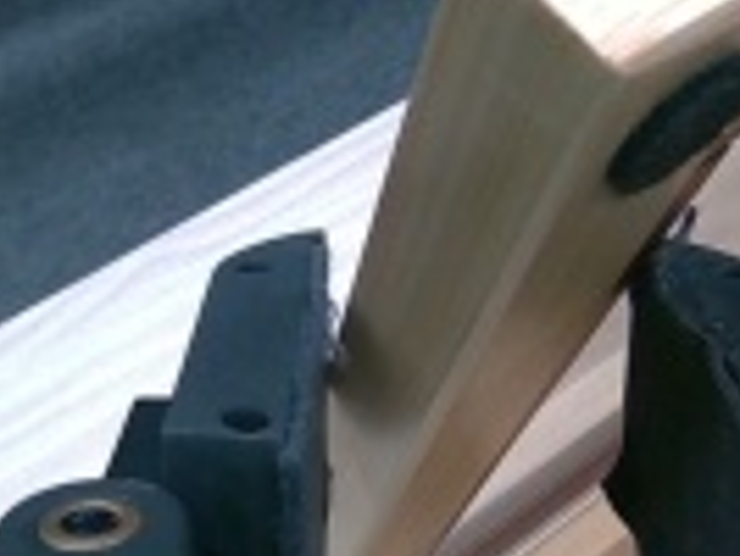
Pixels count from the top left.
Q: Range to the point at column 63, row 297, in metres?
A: 0.466 m.
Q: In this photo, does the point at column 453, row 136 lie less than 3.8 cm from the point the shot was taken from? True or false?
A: False.
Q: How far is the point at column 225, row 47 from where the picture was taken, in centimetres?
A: 178.4 cm.
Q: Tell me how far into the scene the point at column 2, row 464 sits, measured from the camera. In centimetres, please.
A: 41.0 cm.
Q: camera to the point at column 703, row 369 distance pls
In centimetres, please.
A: 8.7 cm.
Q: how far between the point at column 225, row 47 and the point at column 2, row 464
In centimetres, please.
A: 143.4 cm.
